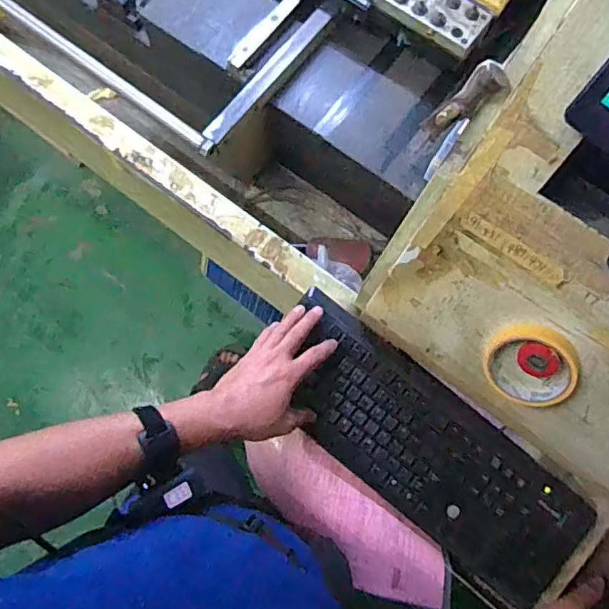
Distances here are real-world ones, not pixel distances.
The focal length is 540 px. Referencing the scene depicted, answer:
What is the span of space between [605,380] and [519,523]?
226 millimetres

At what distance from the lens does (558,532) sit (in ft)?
2.185

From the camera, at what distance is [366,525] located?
65.5 cm

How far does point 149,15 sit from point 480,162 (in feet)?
2.500

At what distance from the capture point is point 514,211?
1.675ft

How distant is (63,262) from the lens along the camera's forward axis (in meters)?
1.742

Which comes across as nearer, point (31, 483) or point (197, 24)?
point (31, 483)

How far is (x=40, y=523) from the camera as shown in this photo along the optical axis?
0.446 meters

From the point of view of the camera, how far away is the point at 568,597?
61.5 centimetres

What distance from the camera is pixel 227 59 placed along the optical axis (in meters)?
0.932

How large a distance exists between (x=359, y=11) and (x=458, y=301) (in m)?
0.577

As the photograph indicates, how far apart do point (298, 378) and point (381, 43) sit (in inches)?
24.90

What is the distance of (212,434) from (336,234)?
0.604 m

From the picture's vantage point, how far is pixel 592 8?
410mm

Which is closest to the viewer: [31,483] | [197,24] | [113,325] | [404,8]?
[31,483]

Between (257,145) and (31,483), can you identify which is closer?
(31,483)

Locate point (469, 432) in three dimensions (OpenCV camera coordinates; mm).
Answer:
(203, 158, 668)

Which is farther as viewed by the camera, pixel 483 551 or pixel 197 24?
pixel 197 24

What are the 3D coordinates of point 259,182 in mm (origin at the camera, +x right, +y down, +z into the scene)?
(-93, -247, 1087)

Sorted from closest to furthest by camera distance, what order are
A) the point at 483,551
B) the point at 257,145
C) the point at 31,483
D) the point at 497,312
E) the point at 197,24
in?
the point at 31,483, the point at 497,312, the point at 483,551, the point at 197,24, the point at 257,145

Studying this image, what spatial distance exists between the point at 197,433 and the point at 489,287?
33.3 cm

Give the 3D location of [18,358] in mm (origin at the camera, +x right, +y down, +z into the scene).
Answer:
(-902, 170, 1667)

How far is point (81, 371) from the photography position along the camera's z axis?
1641 millimetres
